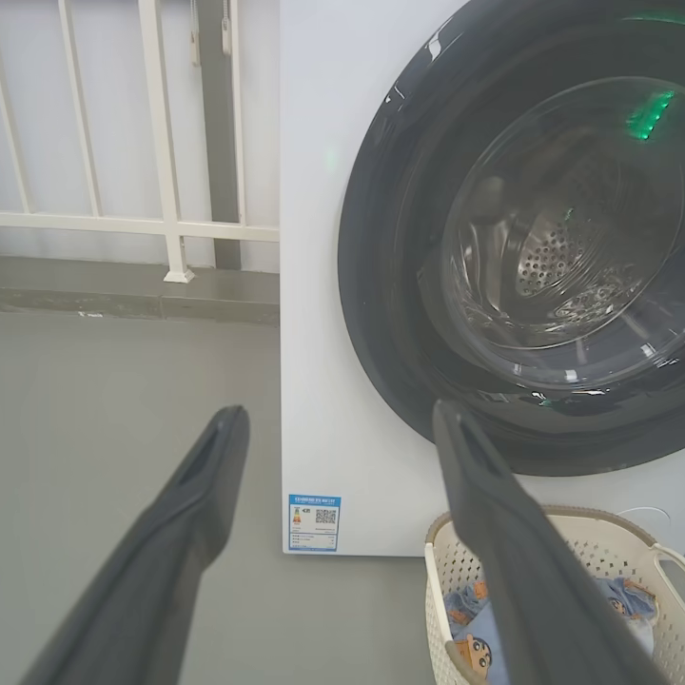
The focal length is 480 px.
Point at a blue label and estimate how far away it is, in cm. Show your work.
Pixel: (315, 521)
Opposite edges: (286, 522), (339, 525)
Size in pixels = sqrt((339 - 286)^2 + (525 - 522)^2) = 53 px
Actual size: about 6.6 cm
Distance from the camera = focal length * actual size / size in pixels = 480 * 6.6 / 53 = 59.8 cm
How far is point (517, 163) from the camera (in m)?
0.423
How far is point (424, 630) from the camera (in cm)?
56.4
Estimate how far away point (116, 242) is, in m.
1.249
